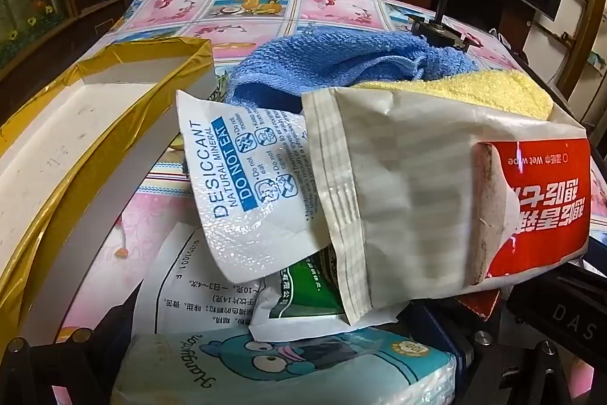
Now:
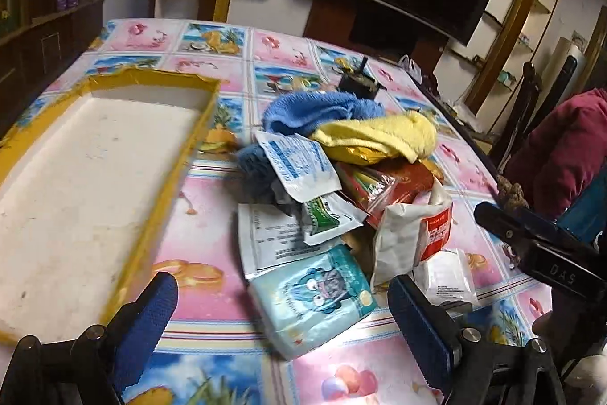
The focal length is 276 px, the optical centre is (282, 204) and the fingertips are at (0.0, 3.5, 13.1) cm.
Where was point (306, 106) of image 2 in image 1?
[333, 57]
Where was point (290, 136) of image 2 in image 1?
[267, 110]
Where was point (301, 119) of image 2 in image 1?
[329, 82]
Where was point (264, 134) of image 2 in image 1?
[212, 105]
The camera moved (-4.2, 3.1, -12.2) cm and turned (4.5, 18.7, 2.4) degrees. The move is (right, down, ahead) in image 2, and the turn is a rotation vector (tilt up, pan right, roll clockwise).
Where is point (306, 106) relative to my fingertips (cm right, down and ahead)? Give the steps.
In image 1: (333, 57)
Lens distortion: significant, but it mostly cancels in the depth
Without the rotation = (333, 57) rotated by (-4.5, -18.7, -2.4) degrees = (236, 84)
Shift in x = 236 − 306 = -70 px
Pixels from centre = 236 − 282 = -46 px
Depth = (focal length × move right − pixels from centre × move ahead) / shift = (276 × (-4.2) − (-46) × (-12.2)) / (-70) = (-1159.2 − 561.2) / (-70) = -1720.4 / (-70) = 24.6 cm
Right of the camera ≈ 2.3 cm
Down from the camera ≈ -9.2 cm
From the fingertips = (right, down, depth) − fingertips = (2.3, -9.2, 24.6) − (0.0, 3.5, 13.1) = (2.3, -12.7, 11.5) cm
Would closing now pinch that exact spot? no
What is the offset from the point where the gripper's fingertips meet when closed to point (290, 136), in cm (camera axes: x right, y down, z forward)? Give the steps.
In image 1: (267, 110)
Lens distortion: small
Without the rotation = (267, 110) rotated by (-4.5, -18.7, -2.4) degrees = (169, 130)
Shift in x = 169 − 290 = -121 px
Pixels from centre = 169 − 282 = -113 px
Depth = (focal length × move right − pixels from centre × move ahead) / shift = (276 × (-4.2) − (-113) × (-12.2)) / (-121) = (-1159.2 − 1378.6) / (-121) = -2537.8 / (-121) = 21.0 cm
Right of the camera = (x − centre x) × depth / focal length = (290 − 282) × 21.0 / 276 = 0.6 cm
Down from the camera = (y − centre y) × depth / focal length = (136 − 204) × 21.0 / 276 = -5.2 cm
From the fingertips = (right, down, depth) − fingertips = (0.6, -5.2, 21.0) − (0.0, 3.5, 13.1) = (0.6, -8.7, 7.9) cm
Would closing now pinch that exact spot? no
